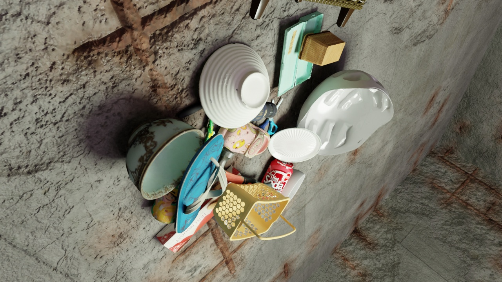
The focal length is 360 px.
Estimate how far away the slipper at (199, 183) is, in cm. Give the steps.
Edge pixels: (216, 134), (177, 232)
Physical size parallel to the image plane ≈ 22.9 cm
Size in the image = √((216 − 177)² + (232 − 134)²) = 105 px
Depth = focal length × physical size ÷ size in the image = 360 × 22.9 ÷ 105 = 78.5 cm
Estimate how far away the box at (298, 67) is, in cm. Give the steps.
Edge pixels: (323, 13), (277, 95)
Physical size parallel to the image plane ≈ 23.0 cm
Size in the image = √((323 − 277)² + (95 − 13)²) = 94 px
Depth = focal length × physical size ÷ size in the image = 360 × 23.0 ÷ 94 = 88.1 cm
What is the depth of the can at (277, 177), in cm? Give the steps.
Edge pixels: (291, 163), (276, 190)
Physical size parallel to the image plane ≈ 10.2 cm
Size in the image = √((291 − 276)² + (190 − 163)²) = 31 px
Depth = focal length × physical size ÷ size in the image = 360 × 10.2 ÷ 31 = 118.5 cm
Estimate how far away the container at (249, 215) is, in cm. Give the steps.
Edge pixels: (214, 208), (285, 207)
Physical size parallel to the image plane ≈ 18.3 cm
Size in the image = √((285 − 214)² + (208 − 207)²) = 71 px
Depth = focal length × physical size ÷ size in the image = 360 × 18.3 ÷ 71 = 92.8 cm
